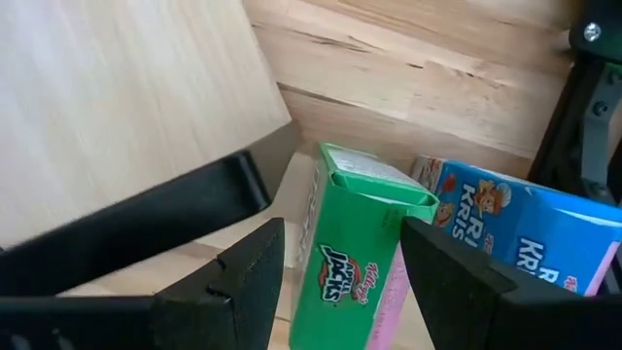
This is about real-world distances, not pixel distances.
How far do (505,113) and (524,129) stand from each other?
0.019m

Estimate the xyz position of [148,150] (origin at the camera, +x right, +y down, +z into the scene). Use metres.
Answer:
(-0.103, -0.015, 0.189)

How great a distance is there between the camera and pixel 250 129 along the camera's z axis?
7.32 inches

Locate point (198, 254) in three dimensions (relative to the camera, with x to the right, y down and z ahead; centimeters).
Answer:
(-9.6, 6.3, 25.1)

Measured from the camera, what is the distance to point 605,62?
7.89 inches

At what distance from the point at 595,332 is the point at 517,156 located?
22.8 centimetres

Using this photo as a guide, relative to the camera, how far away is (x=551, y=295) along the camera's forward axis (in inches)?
2.29

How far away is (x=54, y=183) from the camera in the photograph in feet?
0.635

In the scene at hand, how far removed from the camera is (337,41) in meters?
0.219

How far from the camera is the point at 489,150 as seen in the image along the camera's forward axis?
0.234 m

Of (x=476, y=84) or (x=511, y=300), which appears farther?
(x=476, y=84)

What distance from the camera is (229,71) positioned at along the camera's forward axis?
0.589 feet

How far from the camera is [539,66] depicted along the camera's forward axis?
8.72 inches

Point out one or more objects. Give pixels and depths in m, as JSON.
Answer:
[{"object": "green cereal box", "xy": [355, 254], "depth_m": 0.114}, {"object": "blue cereal box", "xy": [530, 233], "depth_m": 0.114}]

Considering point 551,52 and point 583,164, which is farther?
point 551,52

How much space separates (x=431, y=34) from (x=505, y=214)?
5.80 inches

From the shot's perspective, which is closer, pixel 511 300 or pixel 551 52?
pixel 511 300
